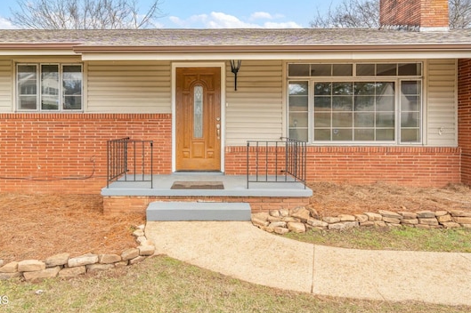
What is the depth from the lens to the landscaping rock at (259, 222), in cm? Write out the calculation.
Edges: (251, 219), (268, 224)
Real size across the view: about 26.3 cm
Apparent size = sqrt((268 - 251)^2 + (224 - 219)^2) = 18 px
Focal length: about 330 px
Distance from the camera = focal length * real size / apparent size = 330 * 26.3 / 18 = 482.2 cm
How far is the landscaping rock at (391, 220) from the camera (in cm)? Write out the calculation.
Edges: (382, 219), (400, 221)
Real size across the view: about 26.2 cm
Apparent size = sqrt((400 - 382)^2 + (221 - 219)^2) = 18 px
Distance from the camera = focal length * real size / apparent size = 330 * 26.2 / 18 = 480.3 cm
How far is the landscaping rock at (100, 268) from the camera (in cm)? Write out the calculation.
Edges: (86, 269), (113, 265)
Real size across the view: about 28.6 cm
Apparent size = sqrt((113 - 86)^2 + (269 - 265)^2) = 27 px
Distance from the camera = focal length * real size / apparent size = 330 * 28.6 / 27 = 349.6 cm
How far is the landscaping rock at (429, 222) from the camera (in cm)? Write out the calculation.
Edges: (419, 222), (437, 221)
Real size across the view: about 27.5 cm
Apparent size = sqrt((437 - 419)^2 + (222 - 221)^2) = 18 px
Distance from the camera = focal length * real size / apparent size = 330 * 27.5 / 18 = 504.2 cm
